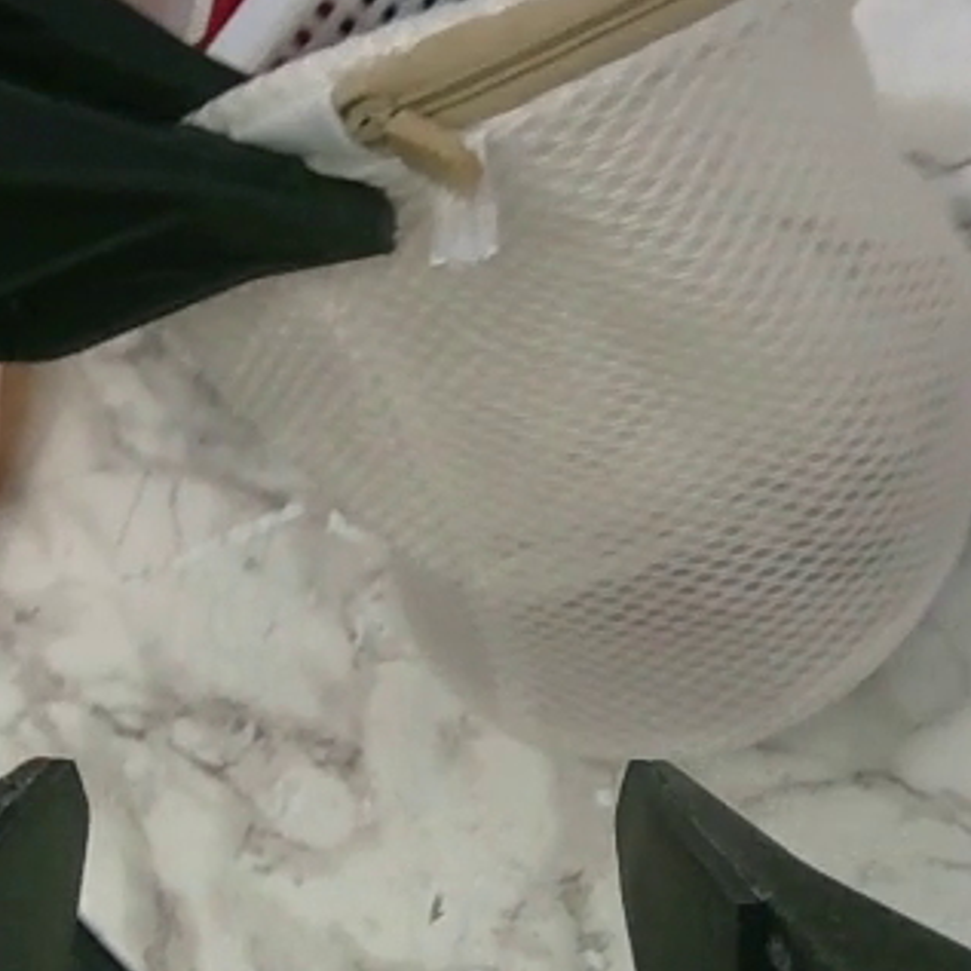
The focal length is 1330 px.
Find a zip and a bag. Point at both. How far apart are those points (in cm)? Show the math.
Zip: pixel (408, 102), depth ≈ 20.1 cm
Bag: pixel (626, 393), depth ≈ 23.8 cm
Difference in the image plane ≈ 5.5 cm
Depth difference = 23.8 - 20.1 = 3.7 cm
Total distance = √(difference in the image plane² + depth difference²) = √(5.5² + 3.7²) = 6.6 cm
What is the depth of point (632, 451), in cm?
24.6
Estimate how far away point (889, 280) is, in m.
0.242
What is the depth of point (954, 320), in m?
0.256
